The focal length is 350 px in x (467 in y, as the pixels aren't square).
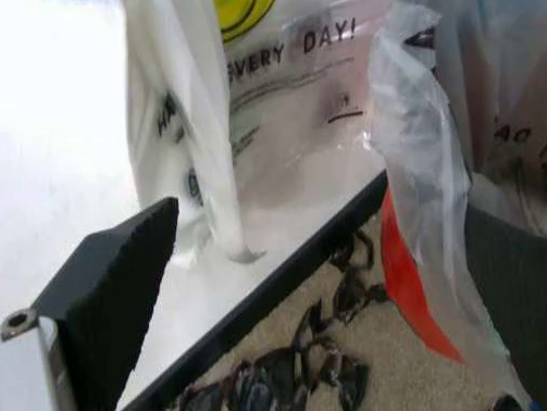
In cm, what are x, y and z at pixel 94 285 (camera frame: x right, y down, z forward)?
(-4.1, 1.4, 8.2)

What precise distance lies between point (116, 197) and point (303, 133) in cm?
20.4

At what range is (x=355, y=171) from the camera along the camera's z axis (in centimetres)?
52.5

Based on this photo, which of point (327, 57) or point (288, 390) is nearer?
point (327, 57)

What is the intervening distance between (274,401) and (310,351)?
0.072m

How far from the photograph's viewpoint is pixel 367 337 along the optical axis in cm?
49.1

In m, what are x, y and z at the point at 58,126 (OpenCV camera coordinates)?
(-0.190, -0.052, 0.319)

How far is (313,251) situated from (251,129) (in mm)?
224

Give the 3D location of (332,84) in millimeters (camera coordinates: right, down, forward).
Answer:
(60, -92, 358)

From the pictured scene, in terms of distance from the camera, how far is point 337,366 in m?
0.482

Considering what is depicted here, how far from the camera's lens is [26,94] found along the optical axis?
298mm

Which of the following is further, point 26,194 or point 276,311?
point 276,311

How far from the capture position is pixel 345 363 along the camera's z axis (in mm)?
480

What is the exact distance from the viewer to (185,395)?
0.537 metres

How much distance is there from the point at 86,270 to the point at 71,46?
0.269 meters

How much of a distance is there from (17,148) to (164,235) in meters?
0.271

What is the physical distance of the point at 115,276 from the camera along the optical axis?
89 millimetres

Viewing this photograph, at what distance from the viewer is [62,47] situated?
297mm

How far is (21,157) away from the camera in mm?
316

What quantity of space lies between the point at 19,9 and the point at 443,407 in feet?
1.697

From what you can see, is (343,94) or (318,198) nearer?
(343,94)
